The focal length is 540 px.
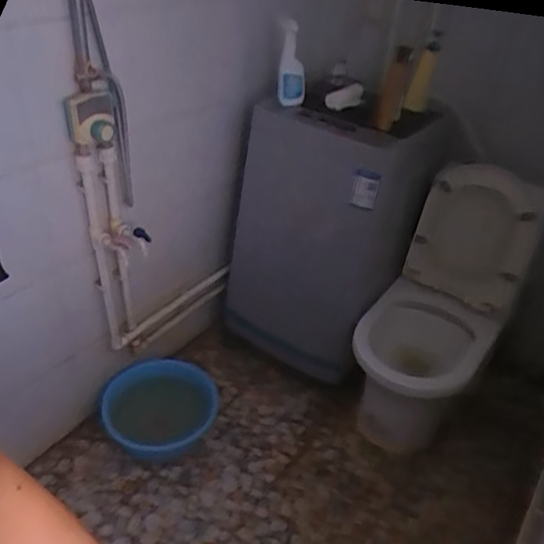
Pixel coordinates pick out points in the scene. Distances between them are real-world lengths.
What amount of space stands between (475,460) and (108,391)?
1269mm

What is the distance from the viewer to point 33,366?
158.8 cm

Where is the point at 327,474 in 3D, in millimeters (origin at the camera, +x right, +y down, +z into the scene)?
(187, 686, 1825)

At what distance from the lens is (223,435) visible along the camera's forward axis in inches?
74.03

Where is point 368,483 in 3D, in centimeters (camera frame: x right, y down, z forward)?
(32.0, 70.3, 178.8)

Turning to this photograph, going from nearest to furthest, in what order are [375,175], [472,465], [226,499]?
[375,175]
[226,499]
[472,465]

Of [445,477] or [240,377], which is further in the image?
[240,377]

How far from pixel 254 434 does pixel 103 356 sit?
1.933 ft

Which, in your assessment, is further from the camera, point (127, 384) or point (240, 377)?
point (240, 377)

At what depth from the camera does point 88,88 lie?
3.864 feet

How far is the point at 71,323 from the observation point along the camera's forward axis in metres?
1.59

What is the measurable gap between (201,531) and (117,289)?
0.76 metres

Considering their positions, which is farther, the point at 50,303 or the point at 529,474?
the point at 529,474

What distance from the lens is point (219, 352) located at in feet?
6.82

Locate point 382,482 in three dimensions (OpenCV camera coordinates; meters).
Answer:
(0.364, 0.695, 1.776)

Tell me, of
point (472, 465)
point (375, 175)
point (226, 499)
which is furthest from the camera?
point (472, 465)

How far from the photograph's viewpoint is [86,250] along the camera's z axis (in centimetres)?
147.2

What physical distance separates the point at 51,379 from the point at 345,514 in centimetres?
98.4

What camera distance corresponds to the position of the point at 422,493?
69.40 inches

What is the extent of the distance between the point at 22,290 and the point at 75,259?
196 mm

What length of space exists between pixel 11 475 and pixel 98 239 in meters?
1.09

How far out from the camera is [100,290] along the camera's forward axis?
1566 millimetres

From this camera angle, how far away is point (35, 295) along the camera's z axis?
153.4cm
